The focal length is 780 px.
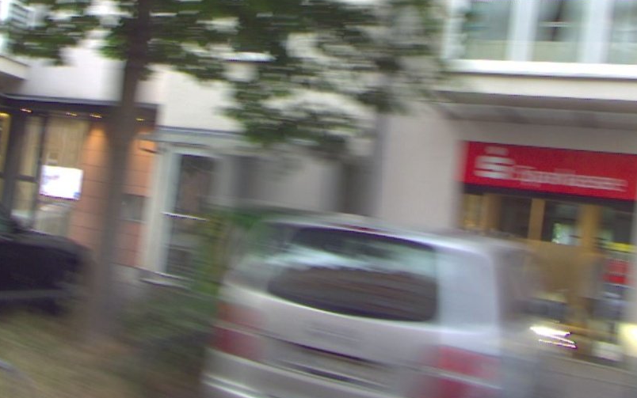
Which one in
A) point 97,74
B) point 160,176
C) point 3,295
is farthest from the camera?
point 97,74

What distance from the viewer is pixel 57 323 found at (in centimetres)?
799

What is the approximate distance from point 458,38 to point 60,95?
1142 cm

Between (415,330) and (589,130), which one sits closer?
(415,330)

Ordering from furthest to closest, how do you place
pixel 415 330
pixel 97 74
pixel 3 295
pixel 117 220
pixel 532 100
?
pixel 97 74 → pixel 532 100 → pixel 3 295 → pixel 117 220 → pixel 415 330

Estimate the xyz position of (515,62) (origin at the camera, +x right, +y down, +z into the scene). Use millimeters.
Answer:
(2783, -1870, 11455)

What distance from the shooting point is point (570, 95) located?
1107 cm

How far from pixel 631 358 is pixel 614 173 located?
8.22ft

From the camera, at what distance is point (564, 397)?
8.50 m

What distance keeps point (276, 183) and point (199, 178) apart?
1.53m

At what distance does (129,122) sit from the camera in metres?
6.81

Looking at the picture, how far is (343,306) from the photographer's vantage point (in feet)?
14.5

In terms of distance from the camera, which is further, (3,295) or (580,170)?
(580,170)

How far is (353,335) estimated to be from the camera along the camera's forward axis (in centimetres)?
438

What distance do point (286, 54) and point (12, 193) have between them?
34.1 feet

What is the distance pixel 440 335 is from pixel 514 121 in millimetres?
8334

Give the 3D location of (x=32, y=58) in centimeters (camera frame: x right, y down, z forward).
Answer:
(-309, -147, 823)

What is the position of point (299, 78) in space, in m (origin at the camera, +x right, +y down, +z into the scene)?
(-0.21, -1.19, 8.05)

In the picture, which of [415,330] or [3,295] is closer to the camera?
[415,330]

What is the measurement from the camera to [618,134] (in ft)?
38.2

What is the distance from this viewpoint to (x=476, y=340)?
4258 millimetres

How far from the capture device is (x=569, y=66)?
36.7 feet

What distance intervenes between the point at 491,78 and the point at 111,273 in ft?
22.3
